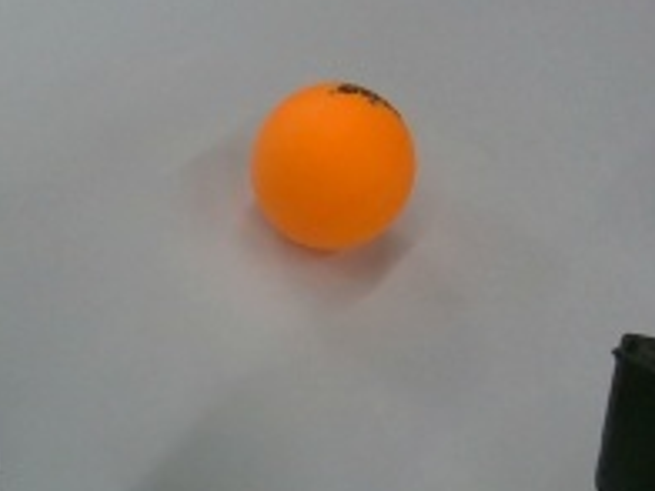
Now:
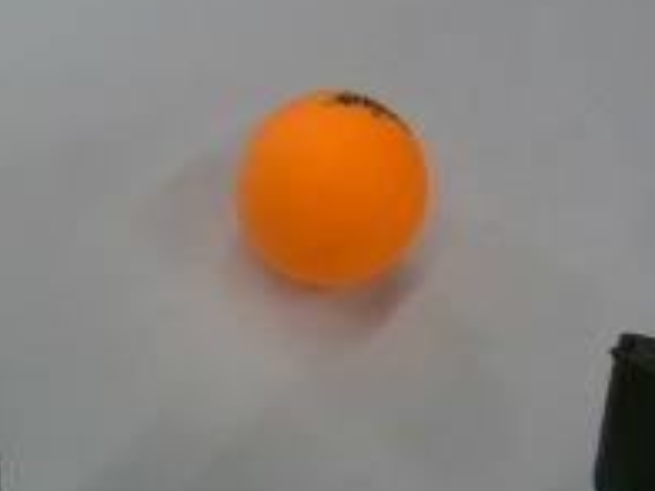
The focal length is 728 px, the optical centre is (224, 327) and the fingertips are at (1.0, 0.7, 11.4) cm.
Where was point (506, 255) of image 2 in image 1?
[485, 227]
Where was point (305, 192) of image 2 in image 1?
[313, 167]
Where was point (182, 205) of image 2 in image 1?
[202, 185]
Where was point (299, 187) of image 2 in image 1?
[308, 163]
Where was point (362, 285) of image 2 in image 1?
[361, 248]
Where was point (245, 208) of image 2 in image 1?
[260, 185]
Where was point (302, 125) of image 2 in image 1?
[310, 112]
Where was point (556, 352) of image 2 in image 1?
[529, 311]
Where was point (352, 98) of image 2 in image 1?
[352, 88]
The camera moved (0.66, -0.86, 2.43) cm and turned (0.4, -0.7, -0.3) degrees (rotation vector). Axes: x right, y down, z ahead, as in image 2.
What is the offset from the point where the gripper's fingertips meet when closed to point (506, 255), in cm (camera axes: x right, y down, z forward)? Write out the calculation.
Same point in image 1: (485, 227)
Lens distortion: small
Corrected for the turn = (485, 227) rotated by (-0.4, 0.7, 0.3) degrees = (495, 233)
Parallax in y = 233 - 255 = -22 px
Pixels from centre = 233 - 327 = -94 px
Depth = (focal length * move down - pixels from centre * move ahead) / parallax = (728 * (-0.86) - (-94) * 2.43) / (-22) = (-626.08 - (-228.42)) / (-22) = -397.66 / (-22) = 18.1 cm
Right of the camera = (x - centre x) * depth / focal length = (506 - 224) * 18.1 / 728 = 7.0 cm
Down from the camera = (y - centre y) * depth / focal length = (255 - 327) * 18.1 / 728 = -1.8 cm
From the fingertips = (right, down, depth) - fingertips = (7.0, -1.8, 18.1) - (1.0, 0.7, 11.4) = (6.0, -2.5, 6.7) cm
Between the fingers? no
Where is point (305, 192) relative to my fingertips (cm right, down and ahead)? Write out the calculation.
Same point in image 1: (313, 167)
Lens distortion: small
Corrected for the turn = (313, 167) rotated by (-0.4, 0.7, 0.3) degrees = (323, 173)
Parallax in y = 173 - 192 = -19 px
Pixels from centre = 173 - 327 = -154 px
Depth = (focal length * move down - pixels from centre * move ahead) / parallax = (728 * (-0.86) - (-154) * 2.43) / (-19) = (-626.08 - (-374.22)) / (-19) = -251.86 / (-19) = 13.3 cm
Right of the camera = (x - centre x) * depth / focal length = (305 - 224) * 13.3 / 728 = 1.5 cm
Down from the camera = (y - centre y) * depth / focal length = (192 - 327) * 13.3 / 728 = -2.5 cm
From the fingertips = (right, down, depth) - fingertips = (1.5, -2.5, 13.3) - (1.0, 0.7, 11.4) = (0.5, -3.2, 1.9) cm
Between the fingers? no
